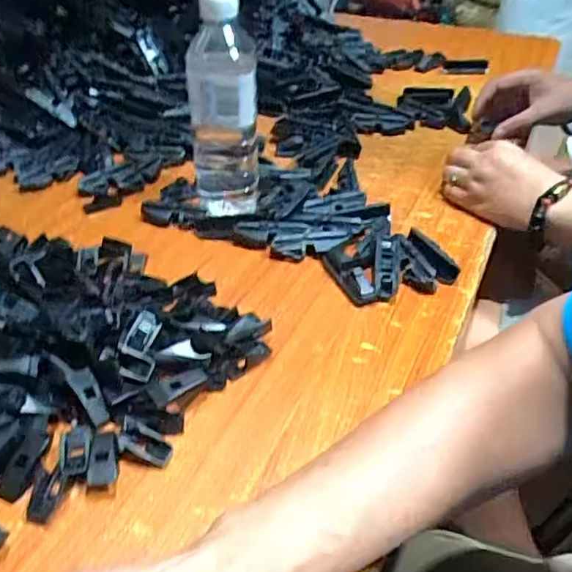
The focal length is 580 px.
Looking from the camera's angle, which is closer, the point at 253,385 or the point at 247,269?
the point at 253,385

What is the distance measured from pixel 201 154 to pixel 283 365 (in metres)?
0.240

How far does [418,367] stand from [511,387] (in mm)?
144

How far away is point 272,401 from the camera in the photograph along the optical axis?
0.415 meters

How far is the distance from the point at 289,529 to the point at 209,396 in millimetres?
167

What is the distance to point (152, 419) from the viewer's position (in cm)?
39.0

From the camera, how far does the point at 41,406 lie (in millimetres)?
384

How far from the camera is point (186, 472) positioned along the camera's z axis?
14.37 inches

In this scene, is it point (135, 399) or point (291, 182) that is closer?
point (135, 399)

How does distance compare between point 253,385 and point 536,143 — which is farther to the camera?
point 536,143

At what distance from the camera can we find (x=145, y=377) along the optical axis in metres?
0.408

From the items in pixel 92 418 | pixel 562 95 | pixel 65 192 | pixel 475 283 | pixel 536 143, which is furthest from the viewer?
pixel 536 143

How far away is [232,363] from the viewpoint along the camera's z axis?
435 mm

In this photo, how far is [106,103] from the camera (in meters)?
0.770

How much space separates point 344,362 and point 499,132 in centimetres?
45.2

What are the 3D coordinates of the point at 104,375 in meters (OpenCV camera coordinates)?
(-0.128, 0.063, 0.401)

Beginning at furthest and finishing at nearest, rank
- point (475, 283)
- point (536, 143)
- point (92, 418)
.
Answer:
point (536, 143) → point (475, 283) → point (92, 418)

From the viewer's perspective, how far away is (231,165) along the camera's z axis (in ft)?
1.879

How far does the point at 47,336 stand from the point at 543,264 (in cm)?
46.3

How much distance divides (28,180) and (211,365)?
380 millimetres

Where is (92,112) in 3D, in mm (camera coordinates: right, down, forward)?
(-257, -230, 759)

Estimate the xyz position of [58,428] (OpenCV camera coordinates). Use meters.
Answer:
(-0.156, 0.098, 0.391)

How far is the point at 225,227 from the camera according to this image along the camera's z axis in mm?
571
